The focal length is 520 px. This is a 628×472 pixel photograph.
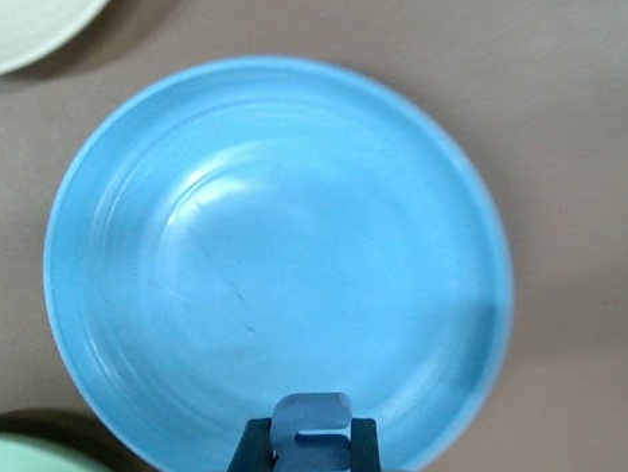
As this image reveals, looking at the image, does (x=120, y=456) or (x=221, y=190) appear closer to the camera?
(x=221, y=190)

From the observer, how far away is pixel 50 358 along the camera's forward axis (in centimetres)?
27.3

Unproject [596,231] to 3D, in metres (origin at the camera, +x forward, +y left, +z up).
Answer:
(0.223, -0.125, 0.002)

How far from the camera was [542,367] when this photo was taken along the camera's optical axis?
0.783 ft

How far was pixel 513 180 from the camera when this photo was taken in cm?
22.4

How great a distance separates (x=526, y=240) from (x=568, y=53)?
0.261 ft

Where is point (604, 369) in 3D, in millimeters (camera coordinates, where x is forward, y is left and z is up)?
(235, -137, -63)

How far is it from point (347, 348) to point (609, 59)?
0.168 metres

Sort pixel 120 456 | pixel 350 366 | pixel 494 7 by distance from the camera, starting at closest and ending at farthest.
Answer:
pixel 494 7
pixel 350 366
pixel 120 456

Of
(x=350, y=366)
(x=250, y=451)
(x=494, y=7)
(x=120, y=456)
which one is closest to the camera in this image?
(x=250, y=451)

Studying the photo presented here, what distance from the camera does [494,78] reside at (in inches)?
8.53

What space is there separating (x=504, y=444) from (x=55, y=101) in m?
0.269

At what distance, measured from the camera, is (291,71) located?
20.3 cm

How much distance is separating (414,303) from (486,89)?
0.319ft

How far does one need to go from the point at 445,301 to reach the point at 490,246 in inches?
1.34

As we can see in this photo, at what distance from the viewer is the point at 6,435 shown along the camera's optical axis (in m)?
0.261

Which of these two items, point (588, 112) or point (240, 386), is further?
point (240, 386)

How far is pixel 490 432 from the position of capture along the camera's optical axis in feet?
0.817

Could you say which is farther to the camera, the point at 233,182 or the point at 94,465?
the point at 94,465

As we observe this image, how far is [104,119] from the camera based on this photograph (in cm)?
24.3

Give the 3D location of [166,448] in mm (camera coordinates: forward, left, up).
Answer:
(251, 72, -103)

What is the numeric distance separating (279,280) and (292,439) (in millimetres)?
106

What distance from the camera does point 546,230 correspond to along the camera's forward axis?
22.6cm
